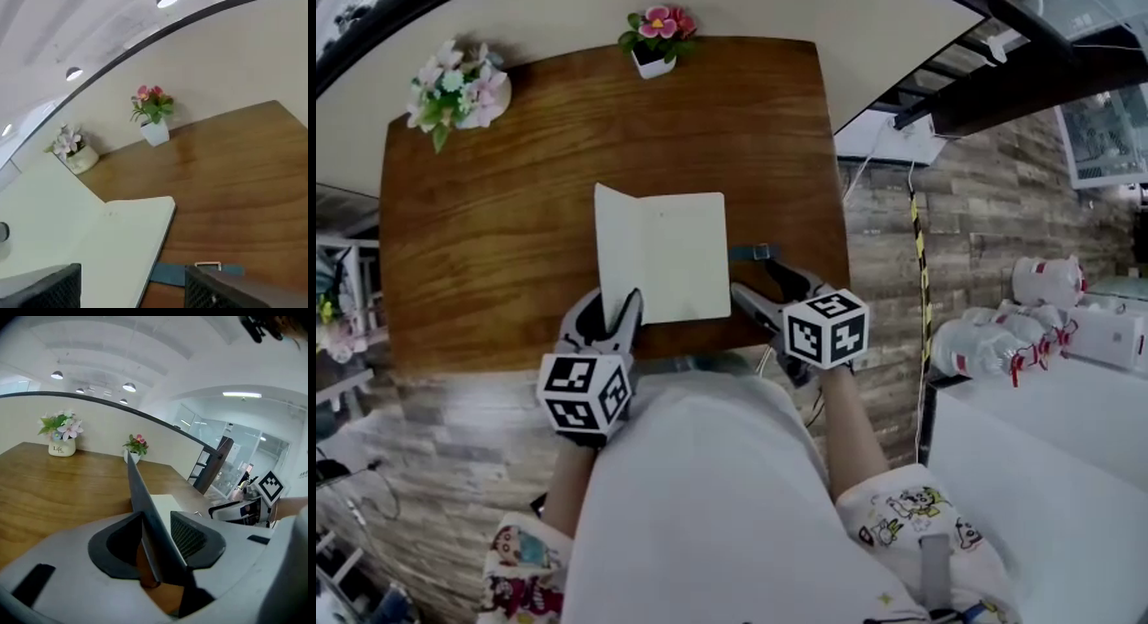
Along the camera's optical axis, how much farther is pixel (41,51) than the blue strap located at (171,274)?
approx. 3.615 metres
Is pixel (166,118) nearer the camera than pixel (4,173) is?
yes
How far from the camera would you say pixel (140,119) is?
approx. 0.553 metres
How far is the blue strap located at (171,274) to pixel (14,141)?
approx. 5.303 metres
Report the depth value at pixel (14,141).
approx. 3.739 metres
